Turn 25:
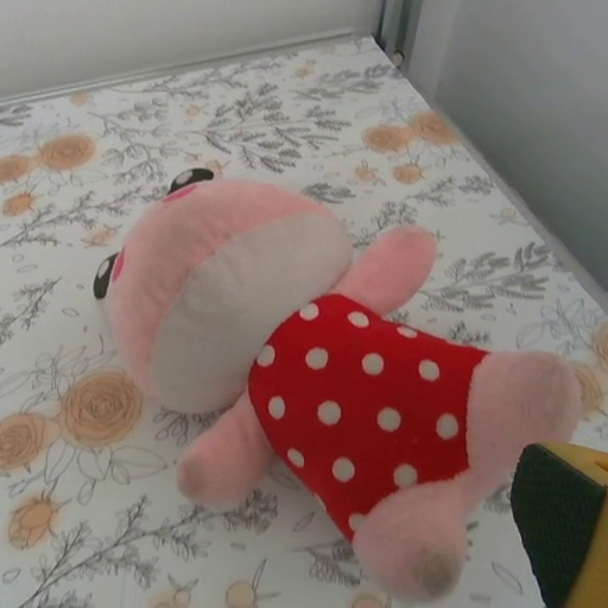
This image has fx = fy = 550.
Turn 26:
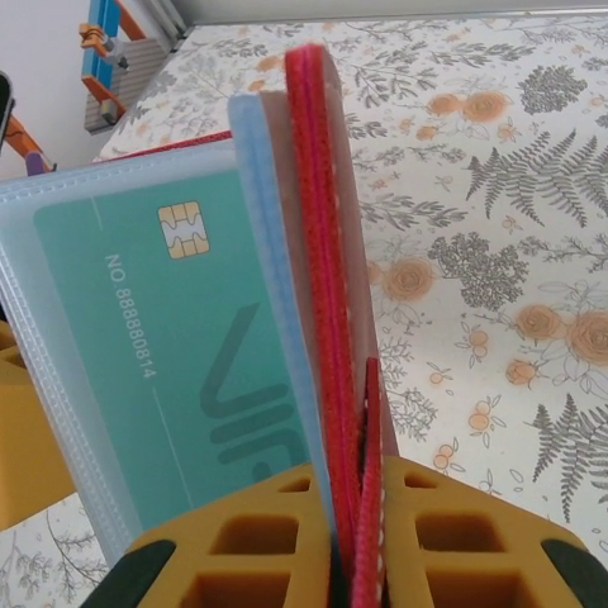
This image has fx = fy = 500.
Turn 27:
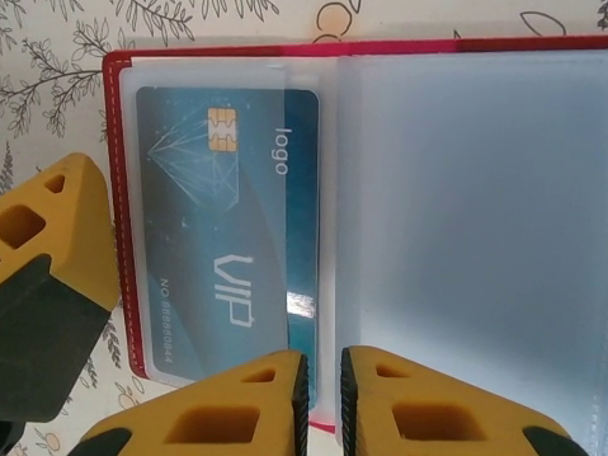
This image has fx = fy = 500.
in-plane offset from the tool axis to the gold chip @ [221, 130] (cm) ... left by 2.7 and up by 2.9
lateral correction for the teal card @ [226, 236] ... left
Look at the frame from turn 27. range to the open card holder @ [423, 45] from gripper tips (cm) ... 7.2
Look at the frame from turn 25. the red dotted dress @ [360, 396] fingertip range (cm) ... 10.9
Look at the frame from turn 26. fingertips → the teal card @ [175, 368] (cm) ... 4.8
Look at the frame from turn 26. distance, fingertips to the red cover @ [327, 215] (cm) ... 5.6
